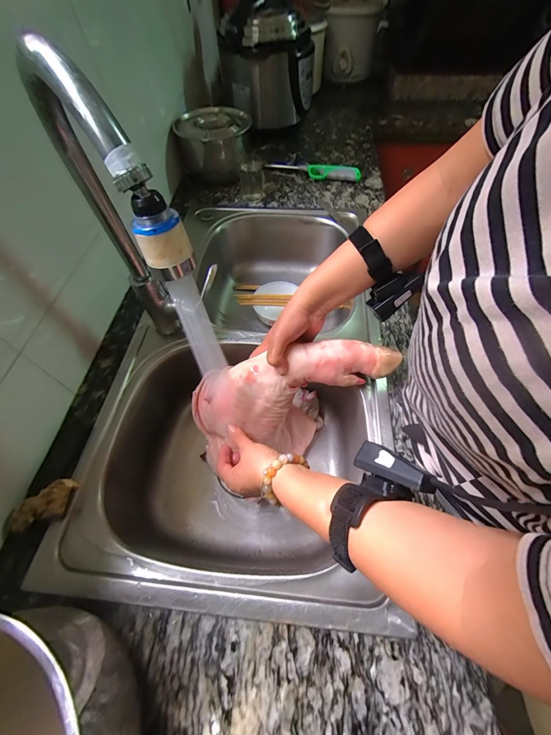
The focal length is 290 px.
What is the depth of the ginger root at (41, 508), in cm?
35.7
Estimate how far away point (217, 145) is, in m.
0.688
